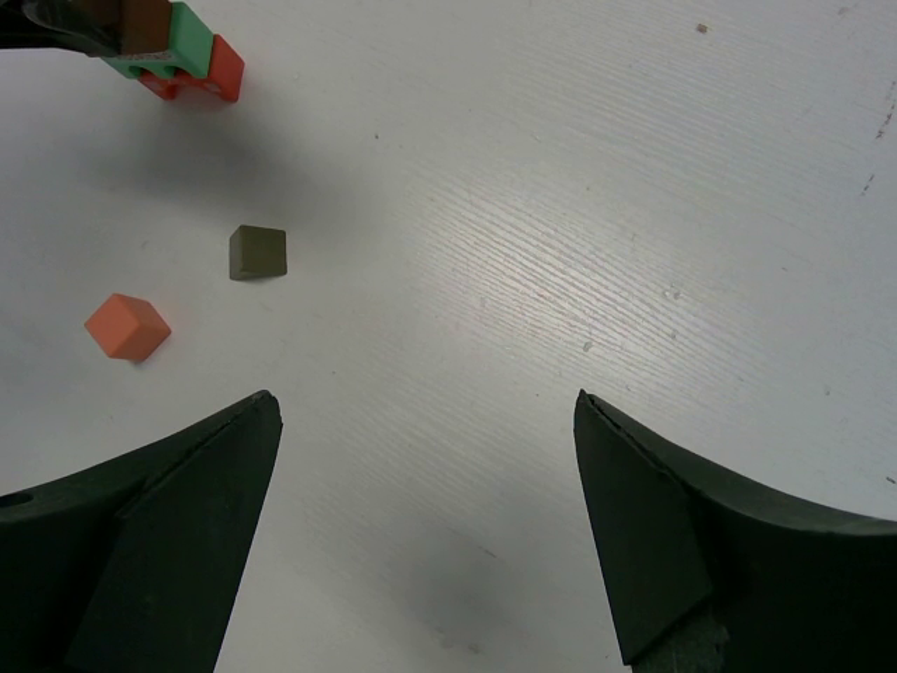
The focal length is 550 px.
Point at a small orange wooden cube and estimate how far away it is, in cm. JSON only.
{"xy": [126, 325], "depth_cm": 33.3}
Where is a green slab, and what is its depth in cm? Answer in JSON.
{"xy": [188, 52], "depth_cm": 32.0}
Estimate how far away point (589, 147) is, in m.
0.32
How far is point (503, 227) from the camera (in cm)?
32.7
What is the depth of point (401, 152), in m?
0.34
